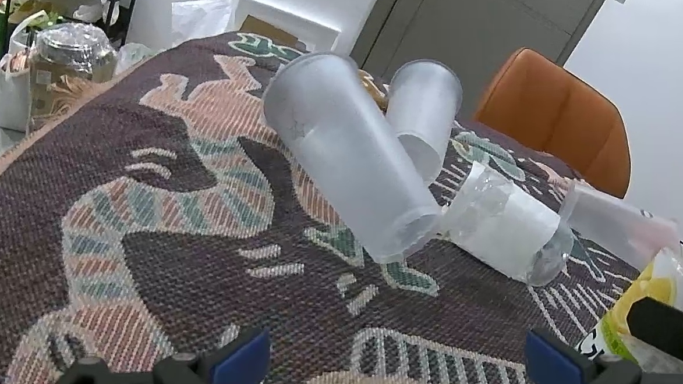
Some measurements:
If the robot picked up the patterned cloth at x=159, y=221, would it need to carry it left or right to reach the tall frosted cup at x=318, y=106?
Answer: right
Say whether the tall frosted cup appears up or down from the patterned cloth at x=159, y=221 in the image.
Answer: up
With the gripper camera view in mind, would the tall frosted cup be narrower than 0.04 metres?
Answer: no
